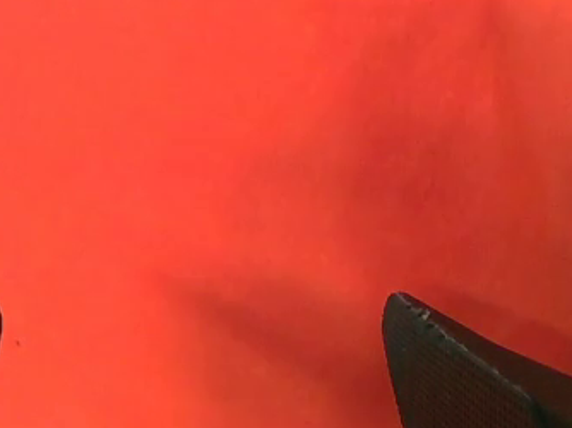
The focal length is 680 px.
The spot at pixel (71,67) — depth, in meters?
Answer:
0.248 m
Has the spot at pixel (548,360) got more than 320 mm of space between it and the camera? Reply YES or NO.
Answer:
NO
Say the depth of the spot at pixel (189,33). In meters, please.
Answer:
0.227 m
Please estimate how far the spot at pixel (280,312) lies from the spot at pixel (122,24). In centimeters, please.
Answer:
11.7 cm
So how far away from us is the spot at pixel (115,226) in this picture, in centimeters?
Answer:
23.7 cm
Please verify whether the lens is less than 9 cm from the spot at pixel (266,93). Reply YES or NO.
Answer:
NO
